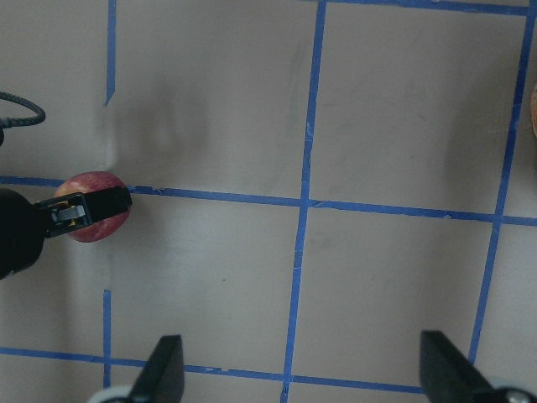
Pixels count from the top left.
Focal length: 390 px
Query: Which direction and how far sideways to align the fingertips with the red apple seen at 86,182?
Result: 0.22 m to the left
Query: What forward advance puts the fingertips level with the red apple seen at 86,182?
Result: Approx. 0.28 m
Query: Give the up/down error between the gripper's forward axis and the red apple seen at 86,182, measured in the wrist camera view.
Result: 0.05 m up
